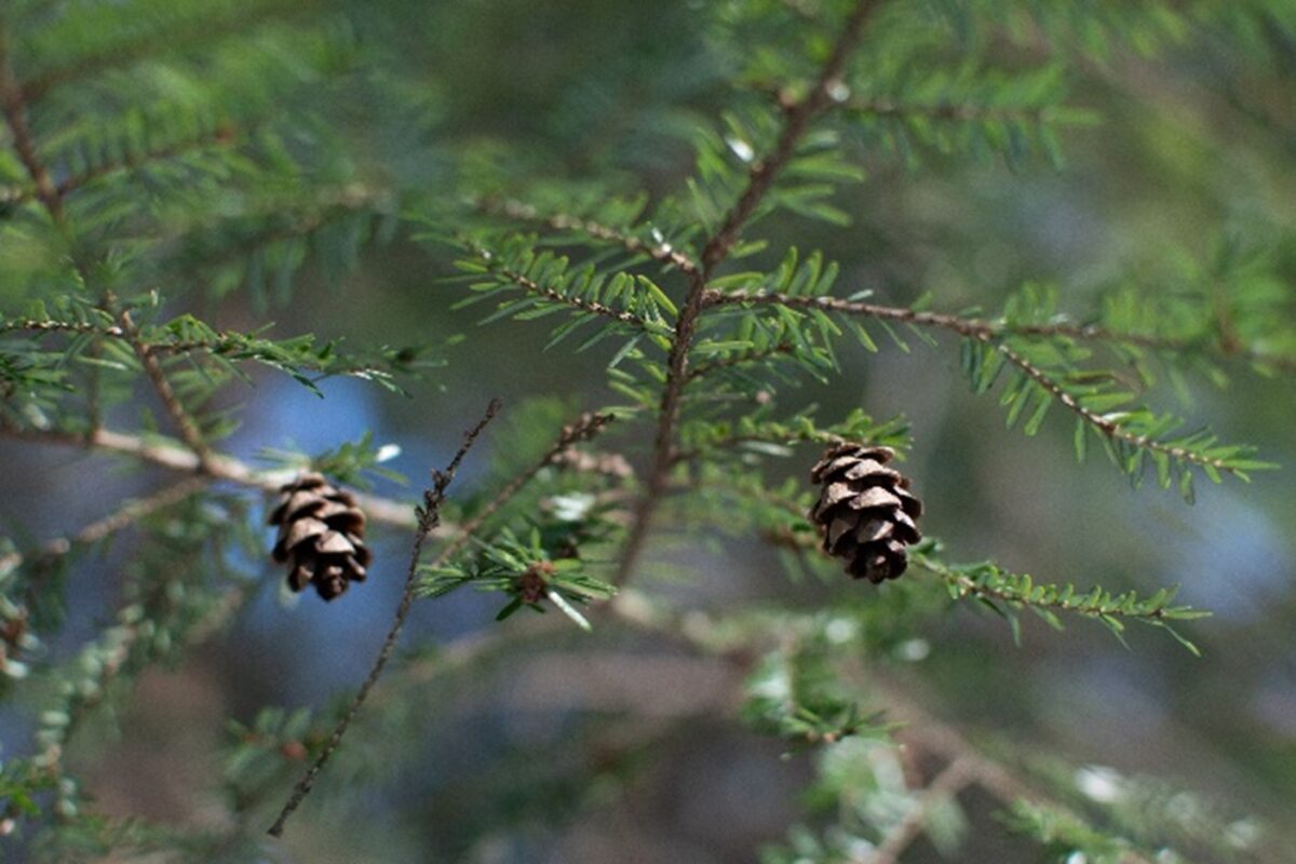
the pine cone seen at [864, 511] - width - 1.4cm
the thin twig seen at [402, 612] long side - 6.5cm
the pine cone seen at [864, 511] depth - 24.8cm
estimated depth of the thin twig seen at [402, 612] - 24.7cm
